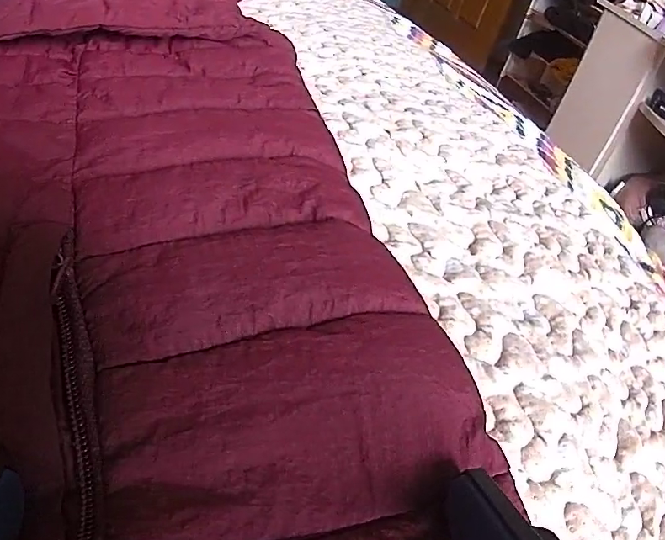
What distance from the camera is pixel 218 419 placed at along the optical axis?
0.349 ft

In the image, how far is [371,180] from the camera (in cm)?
23.9

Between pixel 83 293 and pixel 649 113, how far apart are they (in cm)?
163.9

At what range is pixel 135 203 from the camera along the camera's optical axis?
151mm

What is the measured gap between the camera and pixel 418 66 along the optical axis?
40.7 cm

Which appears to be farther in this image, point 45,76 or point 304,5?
point 304,5

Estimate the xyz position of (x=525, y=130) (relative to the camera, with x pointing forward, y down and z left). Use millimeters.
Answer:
(378, -109, -154)

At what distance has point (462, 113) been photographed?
344 millimetres

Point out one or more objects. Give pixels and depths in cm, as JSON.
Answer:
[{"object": "pocket zip", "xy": [77, 383], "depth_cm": 10.5}]

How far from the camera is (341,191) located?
17.9 centimetres

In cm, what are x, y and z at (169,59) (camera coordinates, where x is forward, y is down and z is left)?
(23.3, -10.6, 7.6)

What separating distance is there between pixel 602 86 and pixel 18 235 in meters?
1.744

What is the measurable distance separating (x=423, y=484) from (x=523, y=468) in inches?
2.03

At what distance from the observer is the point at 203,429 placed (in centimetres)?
10.4

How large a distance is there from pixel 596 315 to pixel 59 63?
277 millimetres

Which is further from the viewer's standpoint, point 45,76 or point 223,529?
point 45,76

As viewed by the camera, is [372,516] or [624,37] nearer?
[372,516]

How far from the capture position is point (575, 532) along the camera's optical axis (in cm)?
13.1
